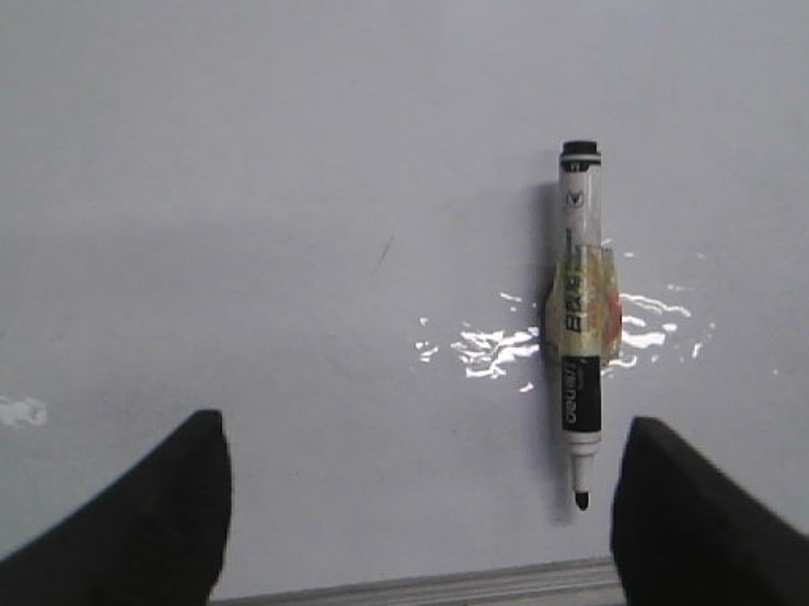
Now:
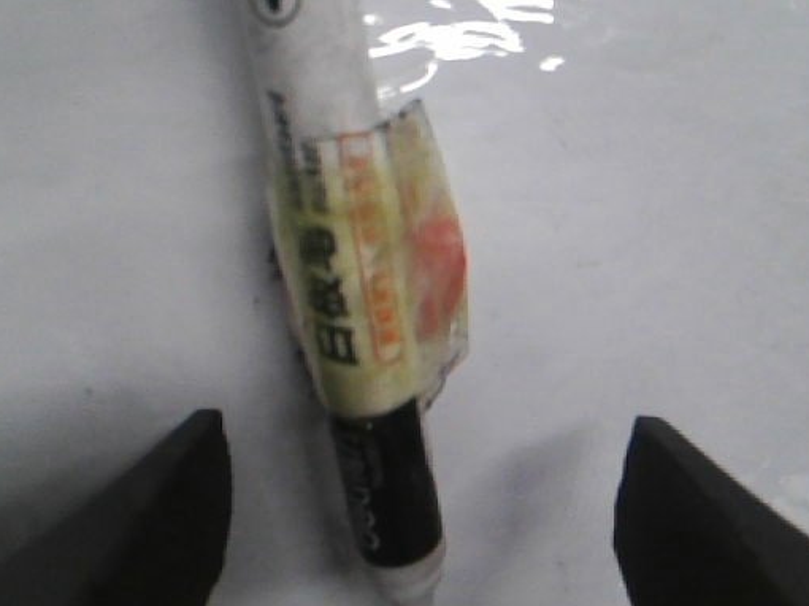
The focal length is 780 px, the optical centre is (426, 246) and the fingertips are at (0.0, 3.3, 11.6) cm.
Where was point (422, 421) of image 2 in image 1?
[600, 369]
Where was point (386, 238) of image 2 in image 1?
[598, 286]
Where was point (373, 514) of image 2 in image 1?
[575, 404]
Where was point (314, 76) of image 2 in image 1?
[583, 224]
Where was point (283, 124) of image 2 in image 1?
[569, 239]
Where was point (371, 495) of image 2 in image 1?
[576, 394]
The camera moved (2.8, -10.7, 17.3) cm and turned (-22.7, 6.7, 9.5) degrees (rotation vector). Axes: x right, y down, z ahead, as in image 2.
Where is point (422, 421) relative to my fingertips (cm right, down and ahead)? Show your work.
Same point in image 1: (600, 369)
Lens distortion: small
With the camera's turn undone = (600, 369) rotated by (22.7, -6.7, -9.5) degrees = (500, 34)
Disparity in y = 34 - 421 = -387 px
Pixels from centre = 34 - 246 = -212 px
Depth = (focal length × move down - pixels from centre × move ahead) / disparity = (780 × (-10.7) - (-212) × 17.3) / (-387) = (-8346 - (-3667.6)) / (-387) = -4678.4 / (-387) = 12.1 cm
Right of the camera = (x - centre x) × depth / focal length = (422 - 426) × 12.1 / 780 = -0.1 cm
Down from the camera = (y - centre y) × depth / focal length = (421 - 246) × 12.1 / 780 = 2.7 cm
From the fingertips = (right, down, depth) - fingertips = (-0.1, 2.7, 12.1) - (0.0, 3.3, 11.6) = (-0.1, -0.6, 0.5) cm
Between the fingers? maybe
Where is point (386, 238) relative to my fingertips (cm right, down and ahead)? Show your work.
Same point in image 1: (598, 286)
Lens distortion: small
With the camera's turn undone = (598, 286) rotated by (22.7, -6.7, -9.5) degrees = (490, -54)
Disparity in y = -54 - 238 = -292 px
Pixels from centre = -54 - 246 = -300 px
Depth = (focal length × move down - pixels from centre × move ahead) / disparity = (780 × (-10.7) - (-300) × 17.3) / (-292) = (-8346 - (-5190)) / (-292) = -3156 / (-292) = 10.8 cm
Right of the camera = (x - centre x) × depth / focal length = (386 - 426) × 10.8 / 780 = -0.6 cm
Down from the camera = (y - centre y) × depth / focal length = (238 - 246) × 10.8 / 780 = -0.1 cm
From the fingertips = (right, down, depth) - fingertips = (-0.6, -0.1, 10.8) - (0.0, 3.3, 11.6) = (-0.6, -3.4, -0.8) cm
Between the fingers? no
